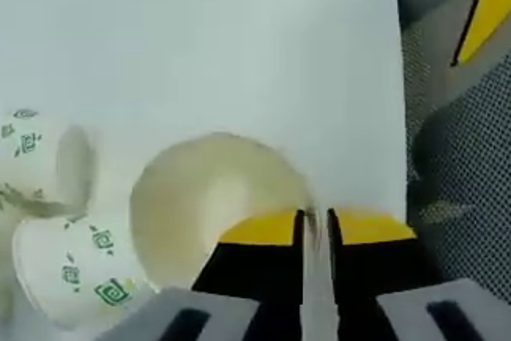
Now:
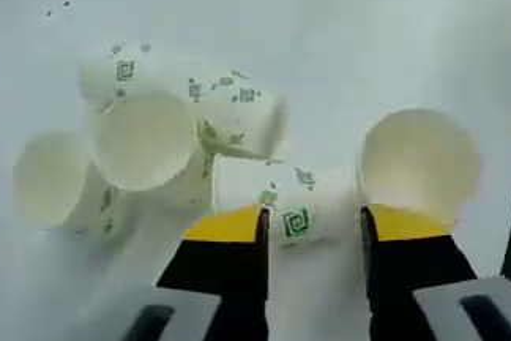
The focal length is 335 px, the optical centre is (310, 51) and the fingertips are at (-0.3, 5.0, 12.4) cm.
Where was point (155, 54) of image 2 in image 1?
out of view
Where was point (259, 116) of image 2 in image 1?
[48, 163]
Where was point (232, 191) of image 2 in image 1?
[37, 272]
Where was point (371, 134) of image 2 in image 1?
[140, 184]
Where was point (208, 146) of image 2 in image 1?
[25, 205]
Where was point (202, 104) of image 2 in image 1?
out of view
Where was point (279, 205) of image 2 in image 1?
[84, 279]
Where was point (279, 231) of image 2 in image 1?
[100, 305]
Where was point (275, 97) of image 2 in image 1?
[63, 132]
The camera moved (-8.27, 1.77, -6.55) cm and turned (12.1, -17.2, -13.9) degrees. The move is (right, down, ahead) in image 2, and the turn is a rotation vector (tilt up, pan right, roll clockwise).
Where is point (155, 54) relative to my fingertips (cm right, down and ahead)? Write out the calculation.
In image 1: out of view, so can't triangulate
Estimated depth ≈ 26.1 cm
Right of the camera ≈ -13.1 cm
Down from the camera ≈ 0.2 cm
Offset = (right, down, depth) - fingertips = (-13.1, 0.2, 26.1) - (-0.3, 5.0, 12.4) = (-12.8, -4.8, 13.7) cm
Between the fingers? no
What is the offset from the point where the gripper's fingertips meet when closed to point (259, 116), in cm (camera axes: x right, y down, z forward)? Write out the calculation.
In image 1: (48, 163)
Lens distortion: too large to triangulate
Estimated depth ≈ 23.0 cm
Right of the camera = (x - centre x) · depth / focal length = (259 - 310) · 23.0 / 335 = -3.5 cm
Down from the camera = (y - centre y) · depth / focal length = (116 - 51) · 23.0 / 335 = 4.5 cm
Offset = (right, down, depth) - fingertips = (-3.5, 4.5, 23.0) - (-0.3, 5.0, 12.4) = (-3.2, -0.5, 10.6) cm
Between the fingers? no
